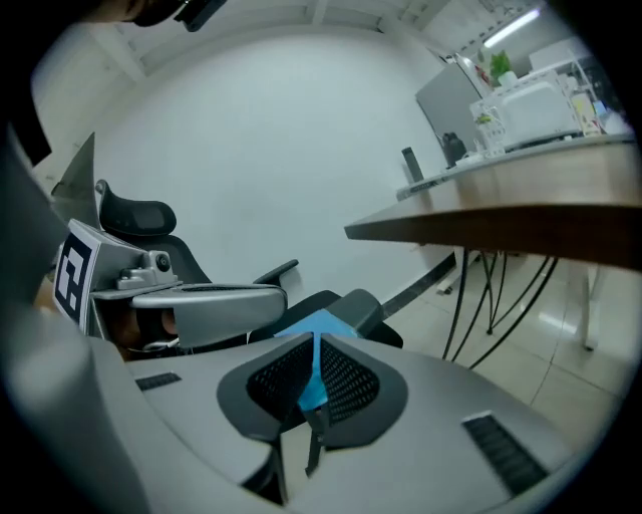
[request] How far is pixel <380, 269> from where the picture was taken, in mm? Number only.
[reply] 882
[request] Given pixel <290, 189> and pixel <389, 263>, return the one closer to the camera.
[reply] pixel <290, 189>
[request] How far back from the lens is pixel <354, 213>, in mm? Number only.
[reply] 814
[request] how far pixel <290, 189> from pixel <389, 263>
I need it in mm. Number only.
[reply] 720
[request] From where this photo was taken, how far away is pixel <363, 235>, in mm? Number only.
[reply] 222
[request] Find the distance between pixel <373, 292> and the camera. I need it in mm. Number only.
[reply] 892
